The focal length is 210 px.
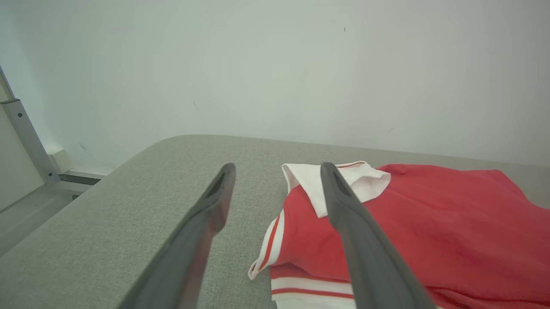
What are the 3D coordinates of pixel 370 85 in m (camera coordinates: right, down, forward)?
(0.264, -0.215, 0.568)

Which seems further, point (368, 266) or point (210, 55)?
point (210, 55)

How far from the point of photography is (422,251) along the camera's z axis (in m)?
0.202

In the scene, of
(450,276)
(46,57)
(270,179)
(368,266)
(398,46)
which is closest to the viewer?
(368,266)

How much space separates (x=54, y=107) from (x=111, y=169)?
0.276 metres

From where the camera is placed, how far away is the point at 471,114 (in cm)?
57.0

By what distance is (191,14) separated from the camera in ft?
1.756

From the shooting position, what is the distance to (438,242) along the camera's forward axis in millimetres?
207

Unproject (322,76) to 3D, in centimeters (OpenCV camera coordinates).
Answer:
(13.2, -24.0, 57.1)

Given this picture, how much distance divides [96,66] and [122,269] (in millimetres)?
700

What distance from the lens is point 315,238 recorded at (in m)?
0.192

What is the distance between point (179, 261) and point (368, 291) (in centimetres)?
5.7

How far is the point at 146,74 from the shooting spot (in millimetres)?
613

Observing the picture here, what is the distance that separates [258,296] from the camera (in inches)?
7.46

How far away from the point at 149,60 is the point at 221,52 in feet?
0.723

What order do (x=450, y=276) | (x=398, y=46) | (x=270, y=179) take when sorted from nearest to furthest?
(x=450, y=276)
(x=270, y=179)
(x=398, y=46)

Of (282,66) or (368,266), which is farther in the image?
(282,66)

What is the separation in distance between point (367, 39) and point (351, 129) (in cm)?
23.9

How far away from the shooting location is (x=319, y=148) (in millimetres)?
449

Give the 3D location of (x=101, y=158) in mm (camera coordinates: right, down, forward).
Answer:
(-647, -20, 763)

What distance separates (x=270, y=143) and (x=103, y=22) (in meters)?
0.599

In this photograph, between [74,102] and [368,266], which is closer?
[368,266]

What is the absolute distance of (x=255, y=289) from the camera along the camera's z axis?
195 millimetres
